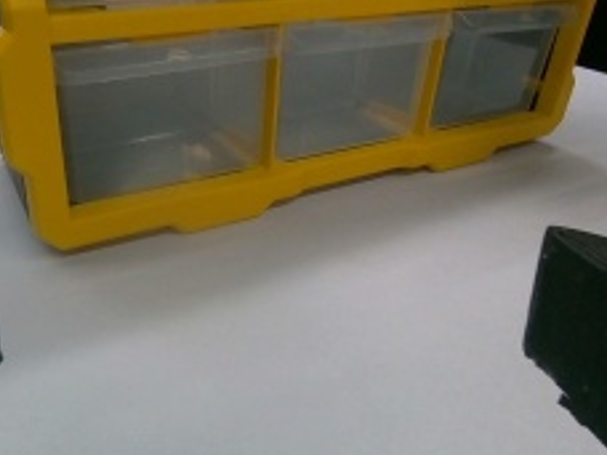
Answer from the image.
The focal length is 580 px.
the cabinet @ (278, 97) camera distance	326 mm.
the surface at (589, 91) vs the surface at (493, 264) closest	The surface at (493, 264).
